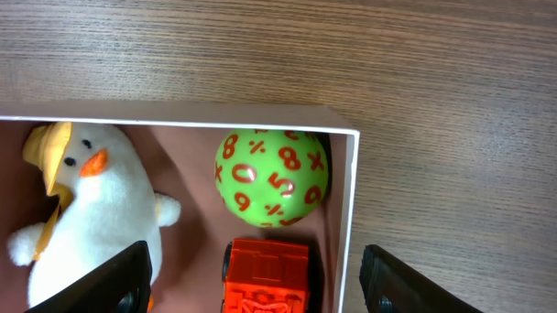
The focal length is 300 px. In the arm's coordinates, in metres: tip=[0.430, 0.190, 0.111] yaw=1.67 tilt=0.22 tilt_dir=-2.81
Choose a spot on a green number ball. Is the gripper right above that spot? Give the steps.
Green number ball: at (273, 167)
Spot straight below the gripper: (267, 194)
Gap right in the image ≈ 0.002 m
Gap up in the image ≈ 0.014 m
Image right, in the arm's axes = (cos(yaw), sin(yaw)) = (cos(1.67), sin(1.67)) = (-0.099, 0.995)
Image up, in the arm's axes = (-sin(yaw), cos(yaw)) = (-0.995, -0.099)
Move = gap right × image right + gap up × image up = 0.002 × (-0.099, 0.995) + 0.014 × (-0.995, -0.099) = (-0.014, 0.001) m
Goal = tip + move = (0.430, 0.190) + (-0.014, 0.001) = (0.416, 0.191) m
Distance to move = √((-0.014)² + 0.001²) = 0.014 m
Lined up (within 0.02 m)? 0.014 < 0.02, so yes
